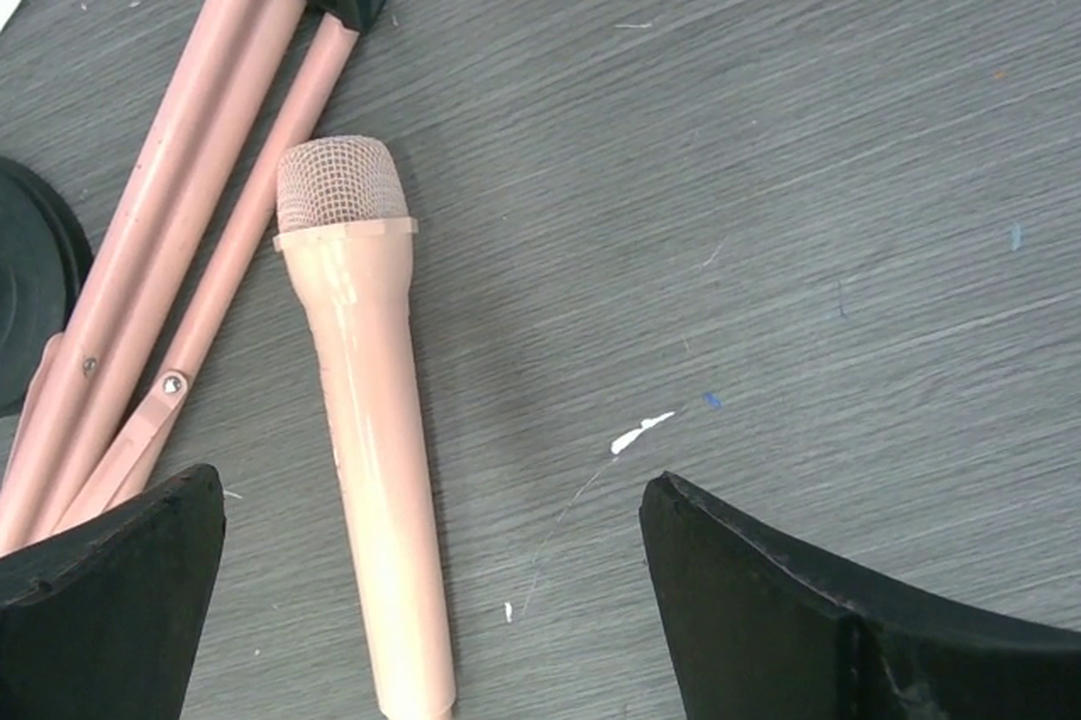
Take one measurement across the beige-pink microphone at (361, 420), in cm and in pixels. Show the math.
True size ≈ 21.0 cm
Opposite edges: (337, 138), (386, 714)
Size in the image = √((386 - 337)² + (714 - 138)²) = 578 px
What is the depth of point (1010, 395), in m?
0.256
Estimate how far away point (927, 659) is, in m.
0.062
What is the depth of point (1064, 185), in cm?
24.4
